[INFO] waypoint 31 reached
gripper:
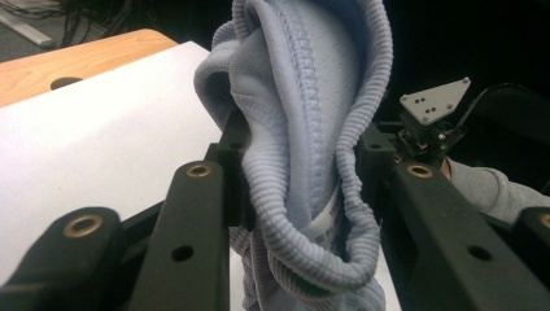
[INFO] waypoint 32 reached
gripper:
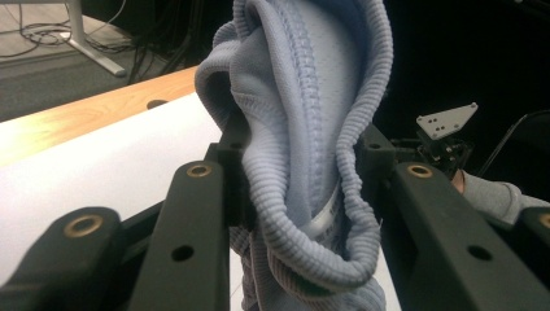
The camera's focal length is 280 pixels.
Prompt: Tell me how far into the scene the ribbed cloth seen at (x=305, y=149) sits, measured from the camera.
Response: Estimated at 85 millimeters.

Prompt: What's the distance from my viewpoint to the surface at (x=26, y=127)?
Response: About 404 millimeters.

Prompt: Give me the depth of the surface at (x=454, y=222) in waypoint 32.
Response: 61 millimeters, roughly.

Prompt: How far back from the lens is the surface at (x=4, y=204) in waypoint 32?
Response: I'd say 298 millimeters.

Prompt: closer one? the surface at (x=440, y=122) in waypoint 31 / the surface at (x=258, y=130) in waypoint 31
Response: The surface at (x=258, y=130) in waypoint 31 is closer to the camera.

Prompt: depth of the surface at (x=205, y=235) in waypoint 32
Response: The depth is 58 millimeters.

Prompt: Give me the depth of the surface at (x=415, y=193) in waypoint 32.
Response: 71 millimeters.

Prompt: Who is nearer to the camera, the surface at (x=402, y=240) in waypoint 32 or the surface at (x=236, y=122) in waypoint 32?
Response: That's the surface at (x=402, y=240) in waypoint 32.

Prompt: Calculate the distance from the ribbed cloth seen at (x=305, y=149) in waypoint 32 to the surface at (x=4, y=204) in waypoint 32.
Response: Around 369 millimeters.

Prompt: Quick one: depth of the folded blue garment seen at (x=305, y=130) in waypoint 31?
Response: Estimated at 87 millimeters.

